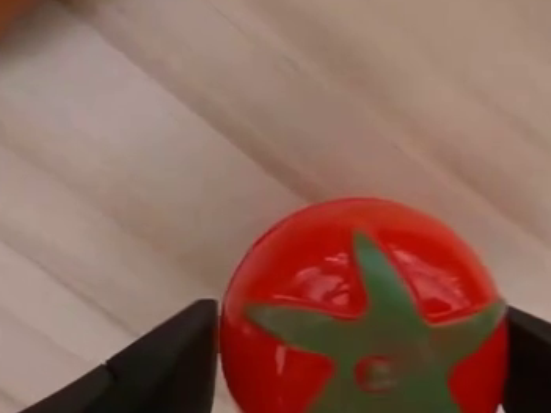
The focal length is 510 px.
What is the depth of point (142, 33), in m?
0.115
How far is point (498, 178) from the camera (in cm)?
12.3
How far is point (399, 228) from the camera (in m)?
0.086
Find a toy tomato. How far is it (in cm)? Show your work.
Position in the image: (363, 336)
Edges: (220, 346), (506, 346)
Size in the image = 506 - 220 = 286 px
Real size ≈ 5.0 cm
Depth = focal length · real size / size in the image = 510 · 5.0 / 286 = 8.9 cm
